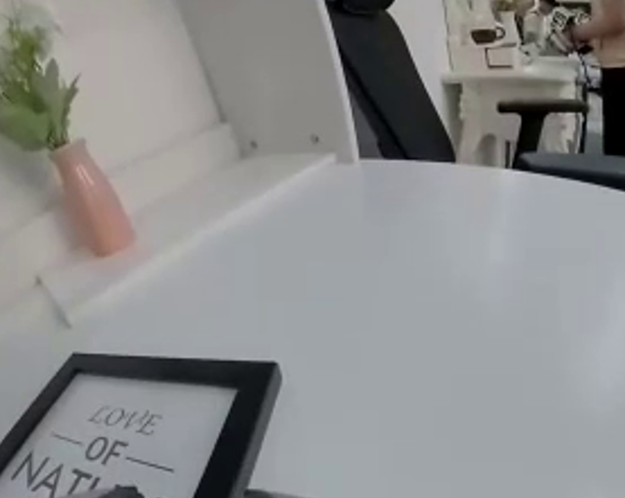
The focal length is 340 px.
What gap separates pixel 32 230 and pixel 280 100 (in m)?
0.393

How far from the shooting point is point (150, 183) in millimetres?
479

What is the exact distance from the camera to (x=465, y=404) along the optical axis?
0.138m

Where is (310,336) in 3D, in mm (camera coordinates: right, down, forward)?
(0, 49, 190)

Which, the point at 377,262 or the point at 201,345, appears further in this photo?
the point at 377,262

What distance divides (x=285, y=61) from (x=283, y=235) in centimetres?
28.7

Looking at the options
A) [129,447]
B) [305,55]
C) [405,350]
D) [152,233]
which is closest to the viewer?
[129,447]

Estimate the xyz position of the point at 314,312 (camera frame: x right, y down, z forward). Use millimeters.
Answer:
(2, 38, 210)

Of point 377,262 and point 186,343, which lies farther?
point 377,262

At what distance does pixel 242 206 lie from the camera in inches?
14.49

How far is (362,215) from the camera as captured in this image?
324 mm

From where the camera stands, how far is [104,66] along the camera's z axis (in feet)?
1.391

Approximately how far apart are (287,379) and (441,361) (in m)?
0.075

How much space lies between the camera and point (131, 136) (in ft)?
1.533

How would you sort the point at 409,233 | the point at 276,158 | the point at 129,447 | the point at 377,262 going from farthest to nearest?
the point at 276,158, the point at 409,233, the point at 377,262, the point at 129,447

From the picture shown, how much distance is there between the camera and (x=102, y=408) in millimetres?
144

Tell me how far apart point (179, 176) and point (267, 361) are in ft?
1.431

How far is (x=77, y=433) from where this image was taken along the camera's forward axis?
129 mm

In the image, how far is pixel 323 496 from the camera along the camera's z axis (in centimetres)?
10.7

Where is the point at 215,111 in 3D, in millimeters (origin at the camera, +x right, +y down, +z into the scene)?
(-155, -244, 578)

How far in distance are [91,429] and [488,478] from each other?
0.183m

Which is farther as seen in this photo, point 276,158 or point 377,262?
point 276,158

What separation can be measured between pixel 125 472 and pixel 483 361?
0.175 m
